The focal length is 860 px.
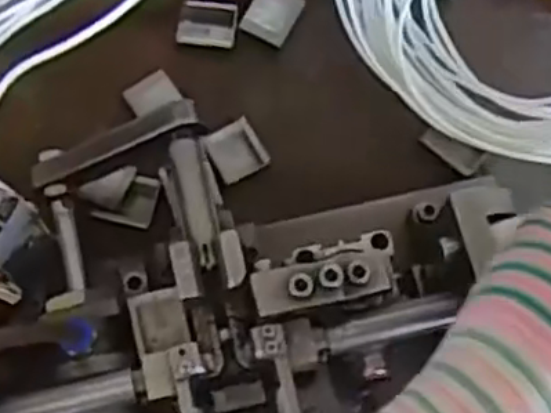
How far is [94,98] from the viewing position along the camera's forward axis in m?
0.452

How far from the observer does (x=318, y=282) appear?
0.337 metres

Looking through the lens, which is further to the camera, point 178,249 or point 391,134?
point 391,134

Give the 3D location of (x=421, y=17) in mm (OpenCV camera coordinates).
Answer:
(72, -94, 430)

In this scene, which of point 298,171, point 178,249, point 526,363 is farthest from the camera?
point 298,171

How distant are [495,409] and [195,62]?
11.29 inches

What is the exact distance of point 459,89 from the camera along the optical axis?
16.25 inches

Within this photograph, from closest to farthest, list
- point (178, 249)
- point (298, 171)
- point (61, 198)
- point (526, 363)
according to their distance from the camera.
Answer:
point (526, 363)
point (178, 249)
point (61, 198)
point (298, 171)

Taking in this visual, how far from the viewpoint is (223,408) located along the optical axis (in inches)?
14.83

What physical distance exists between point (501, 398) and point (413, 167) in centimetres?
22.8

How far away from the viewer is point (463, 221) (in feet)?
1.125

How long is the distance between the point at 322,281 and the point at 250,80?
161 mm

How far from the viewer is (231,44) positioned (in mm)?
465

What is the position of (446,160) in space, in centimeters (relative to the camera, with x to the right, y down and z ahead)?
(8.8, -2.3, 44.3)

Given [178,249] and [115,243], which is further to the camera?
[115,243]

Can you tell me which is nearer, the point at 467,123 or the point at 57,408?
the point at 57,408

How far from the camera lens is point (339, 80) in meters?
0.459

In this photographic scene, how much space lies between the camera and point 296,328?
1.135 ft

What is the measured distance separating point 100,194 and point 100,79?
0.215ft

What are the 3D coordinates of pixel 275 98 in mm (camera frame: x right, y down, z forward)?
(0, -57, 458)

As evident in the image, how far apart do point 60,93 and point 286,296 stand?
0.187 meters

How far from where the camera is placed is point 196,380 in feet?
1.147

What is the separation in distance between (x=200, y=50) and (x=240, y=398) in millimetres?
192
